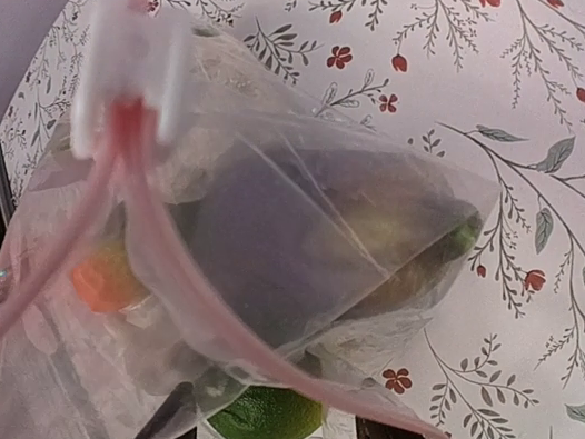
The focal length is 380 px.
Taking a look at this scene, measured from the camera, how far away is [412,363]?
0.644 feet

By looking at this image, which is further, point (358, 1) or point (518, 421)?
point (358, 1)

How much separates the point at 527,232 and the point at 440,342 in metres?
0.075

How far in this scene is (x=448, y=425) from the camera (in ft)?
0.602

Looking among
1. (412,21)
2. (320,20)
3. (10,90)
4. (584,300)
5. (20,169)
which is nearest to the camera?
(584,300)

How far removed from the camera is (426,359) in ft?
0.633

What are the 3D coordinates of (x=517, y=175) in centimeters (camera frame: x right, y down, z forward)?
(12.0, -2.2, 17.7)

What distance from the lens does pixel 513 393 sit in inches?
6.68

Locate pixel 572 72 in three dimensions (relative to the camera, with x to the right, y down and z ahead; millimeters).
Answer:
(158, -79, 162)

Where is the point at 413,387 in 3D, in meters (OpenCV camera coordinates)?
(0.069, 0.095, 0.195)

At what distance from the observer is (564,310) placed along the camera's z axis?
0.162 m

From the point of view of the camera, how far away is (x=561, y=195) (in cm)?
16.6

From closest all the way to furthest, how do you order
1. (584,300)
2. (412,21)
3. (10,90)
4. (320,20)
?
(584,300) → (412,21) → (320,20) → (10,90)

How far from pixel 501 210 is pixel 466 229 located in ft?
0.071

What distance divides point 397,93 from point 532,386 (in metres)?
0.182

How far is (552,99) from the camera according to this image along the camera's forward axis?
6.61 inches

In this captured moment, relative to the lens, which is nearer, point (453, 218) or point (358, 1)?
point (453, 218)

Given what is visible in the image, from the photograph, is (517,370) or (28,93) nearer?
(517,370)

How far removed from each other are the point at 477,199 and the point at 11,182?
53.0 centimetres

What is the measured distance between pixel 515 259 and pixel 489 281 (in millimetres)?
18

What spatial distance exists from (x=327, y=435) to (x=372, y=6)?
0.275 m

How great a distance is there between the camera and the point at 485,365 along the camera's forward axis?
17.8cm

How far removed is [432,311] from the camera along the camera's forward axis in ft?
0.632
